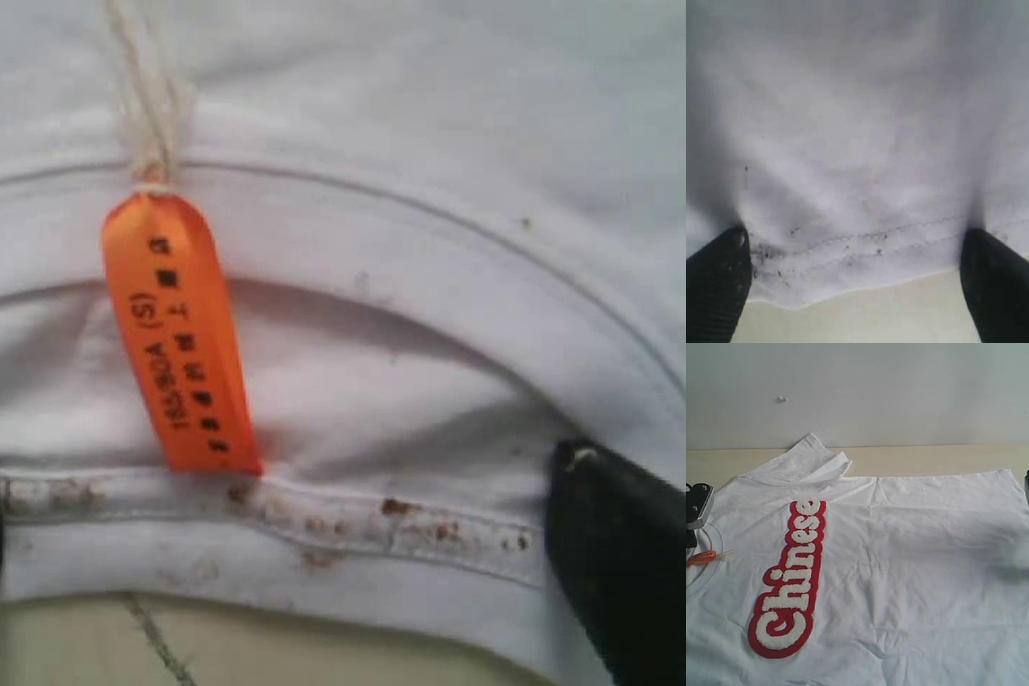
1. how far do my fingers have to go to hit the orange tag at (182, 342), each way
left: 13 millimeters, up: 32 millimeters, back: 6 millimeters
